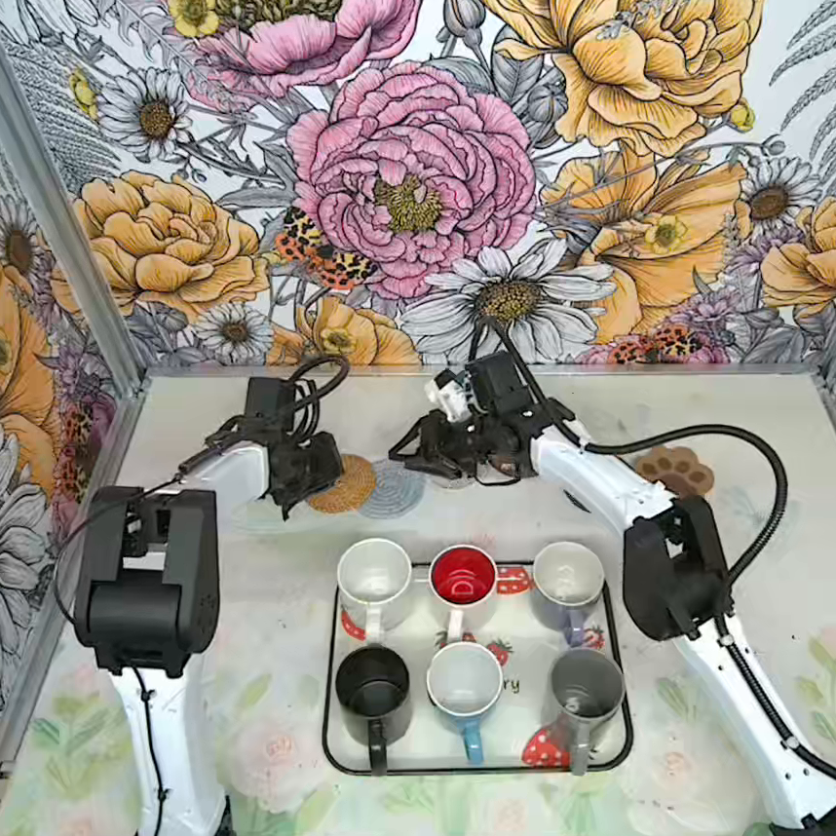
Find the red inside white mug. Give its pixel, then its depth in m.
(463, 578), 0.965 m
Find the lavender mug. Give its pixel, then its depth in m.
(573, 573), 0.934 m
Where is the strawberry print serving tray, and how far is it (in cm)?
(509, 693), 89.2 cm
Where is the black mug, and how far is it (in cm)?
(372, 689), 87.5 cm
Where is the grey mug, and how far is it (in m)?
(586, 689), 0.860 m
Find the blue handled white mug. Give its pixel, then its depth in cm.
(464, 680), 85.9 cm
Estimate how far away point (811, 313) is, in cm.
121.6
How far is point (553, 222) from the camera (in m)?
1.078
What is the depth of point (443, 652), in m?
0.812
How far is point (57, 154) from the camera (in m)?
0.994
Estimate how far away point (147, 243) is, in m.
1.098
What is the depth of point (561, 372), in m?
1.298
